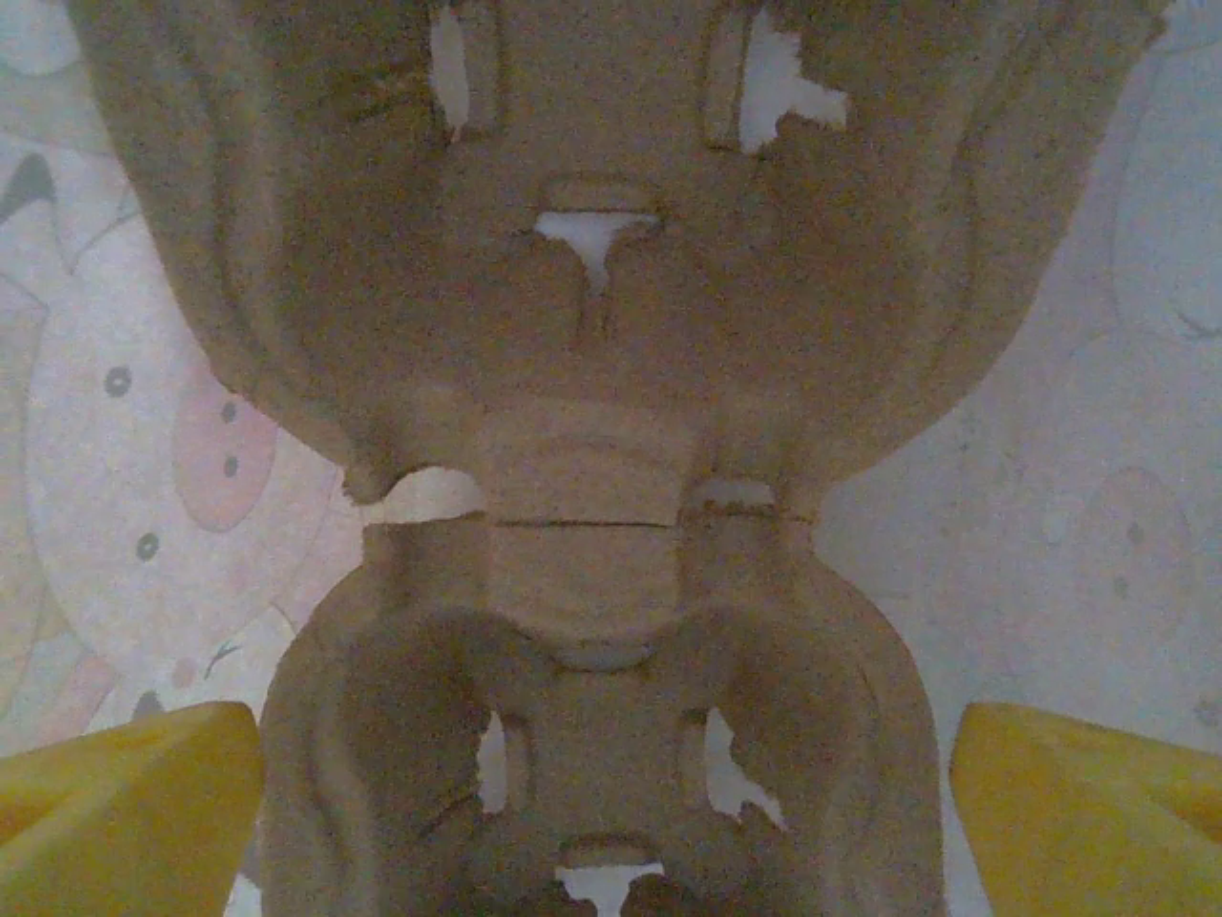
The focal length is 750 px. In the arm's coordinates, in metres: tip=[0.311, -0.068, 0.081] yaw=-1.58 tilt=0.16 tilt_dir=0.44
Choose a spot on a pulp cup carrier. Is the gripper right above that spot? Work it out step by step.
Pulp cup carrier: at (611, 575)
Spot straight below the gripper: (617, 624)
Gap right in the image: about 0.000 m
Gap up in the image: about 0.009 m
Image right, in the arm's axes = (cos(yaw), sin(yaw)) = (cos(-1.58), sin(-1.58)) = (-0.009, -1.000)
Image up, in the arm's axes = (-sin(yaw), cos(yaw)) = (1.000, -0.009)
Move = gap right * image right + gap up * image up = 0.000 * (-0.009, -1.000) + 0.009 * (1.000, -0.009) = (0.009, 0.000) m
Goal = tip + move = (0.311, -0.068) + (0.009, 0.000) = (0.320, -0.068) m
Distance to move = sqrt(0.009^2 + 0.000^2) = 0.009 m
Lined up (within 0.02 m)? 0.009 < 0.02, so yes
